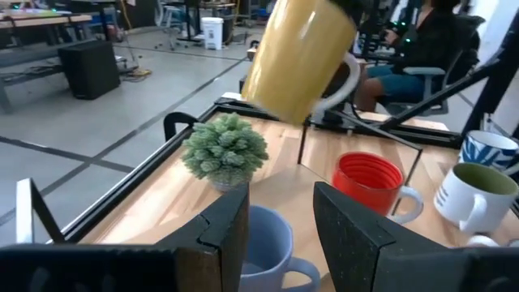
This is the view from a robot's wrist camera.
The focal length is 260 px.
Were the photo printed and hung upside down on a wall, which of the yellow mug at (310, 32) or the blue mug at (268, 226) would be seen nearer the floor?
the yellow mug
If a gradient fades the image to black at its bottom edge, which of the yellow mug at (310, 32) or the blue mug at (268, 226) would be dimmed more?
the blue mug
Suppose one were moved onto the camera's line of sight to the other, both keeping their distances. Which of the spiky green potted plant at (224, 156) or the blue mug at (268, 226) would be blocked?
the spiky green potted plant
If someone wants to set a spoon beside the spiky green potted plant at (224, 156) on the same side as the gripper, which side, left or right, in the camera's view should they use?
right
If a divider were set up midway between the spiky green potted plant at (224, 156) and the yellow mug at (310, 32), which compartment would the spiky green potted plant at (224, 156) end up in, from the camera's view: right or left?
left
